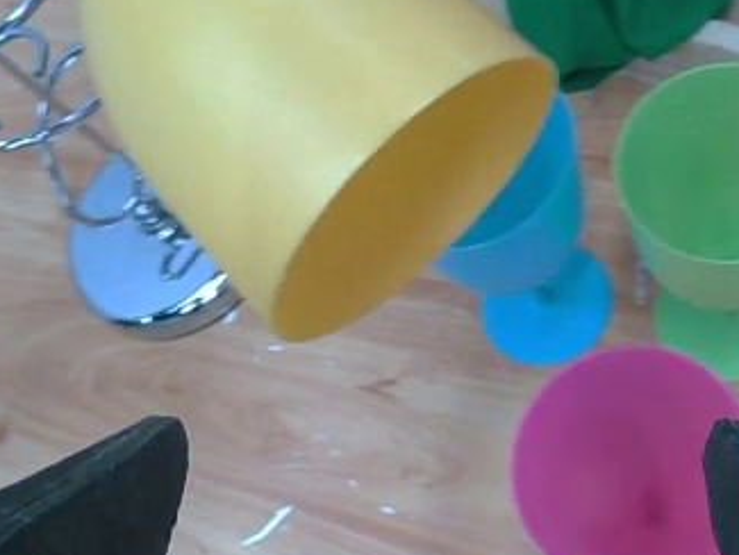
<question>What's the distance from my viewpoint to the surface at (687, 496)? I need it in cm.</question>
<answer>It's about 35.7 centimeters away.</answer>
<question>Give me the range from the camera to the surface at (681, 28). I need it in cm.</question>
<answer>Depth: 46.1 centimeters.</answer>
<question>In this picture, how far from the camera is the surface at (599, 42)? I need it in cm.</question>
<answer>Somewhere near 44.8 centimeters.</answer>
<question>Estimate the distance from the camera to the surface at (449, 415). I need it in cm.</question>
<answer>48.9 centimeters.</answer>
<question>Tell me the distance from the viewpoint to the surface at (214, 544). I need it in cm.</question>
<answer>The depth is 51.0 centimeters.</answer>
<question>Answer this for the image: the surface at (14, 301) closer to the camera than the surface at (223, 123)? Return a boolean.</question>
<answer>false</answer>
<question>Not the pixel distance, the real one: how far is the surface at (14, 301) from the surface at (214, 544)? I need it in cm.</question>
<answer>Straight line: 24.0 centimeters.</answer>
